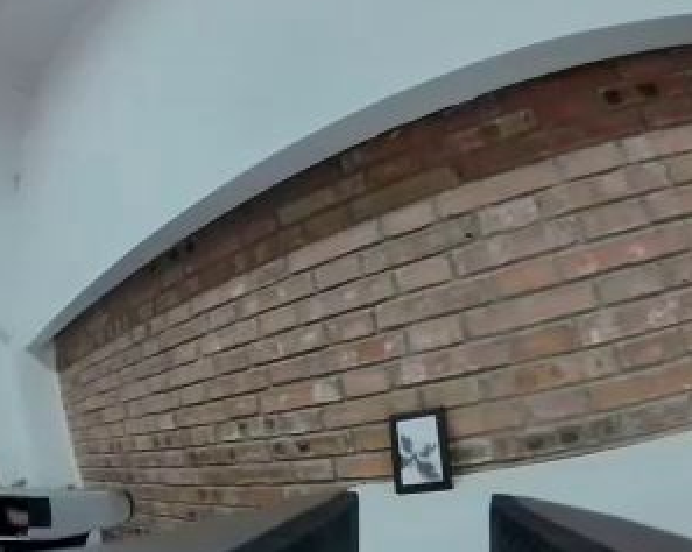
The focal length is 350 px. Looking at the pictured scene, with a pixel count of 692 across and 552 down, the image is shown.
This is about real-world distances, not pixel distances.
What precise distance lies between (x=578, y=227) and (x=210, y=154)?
76.2 centimetres

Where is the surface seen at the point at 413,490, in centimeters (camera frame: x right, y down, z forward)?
(10.8, 38.0, 54.4)

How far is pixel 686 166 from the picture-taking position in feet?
1.413

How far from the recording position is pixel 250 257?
88.3 centimetres

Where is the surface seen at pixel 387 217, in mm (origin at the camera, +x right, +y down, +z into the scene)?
(81, -118, 706)

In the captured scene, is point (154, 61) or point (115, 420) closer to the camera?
point (154, 61)

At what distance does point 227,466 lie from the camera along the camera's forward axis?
86.8 centimetres

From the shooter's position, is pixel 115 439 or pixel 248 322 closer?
pixel 248 322

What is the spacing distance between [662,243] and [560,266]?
18.6cm

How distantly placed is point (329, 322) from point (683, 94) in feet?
2.754

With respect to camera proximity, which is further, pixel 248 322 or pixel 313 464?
pixel 248 322

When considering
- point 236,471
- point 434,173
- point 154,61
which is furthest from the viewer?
point 154,61

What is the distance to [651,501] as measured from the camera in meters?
0.266

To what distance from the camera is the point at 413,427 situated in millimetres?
600

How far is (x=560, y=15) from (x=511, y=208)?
34.2 cm

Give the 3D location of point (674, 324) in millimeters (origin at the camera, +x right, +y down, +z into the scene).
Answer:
(531, 63, 415)

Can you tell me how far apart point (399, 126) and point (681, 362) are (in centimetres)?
69.9

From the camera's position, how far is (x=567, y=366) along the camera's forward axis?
0.498 m

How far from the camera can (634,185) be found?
0.476 m

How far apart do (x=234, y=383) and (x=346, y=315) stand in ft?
1.219

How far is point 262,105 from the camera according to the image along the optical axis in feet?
2.370

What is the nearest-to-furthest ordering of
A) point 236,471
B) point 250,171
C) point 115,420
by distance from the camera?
1. point 250,171
2. point 236,471
3. point 115,420

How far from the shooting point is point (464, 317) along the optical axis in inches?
23.72
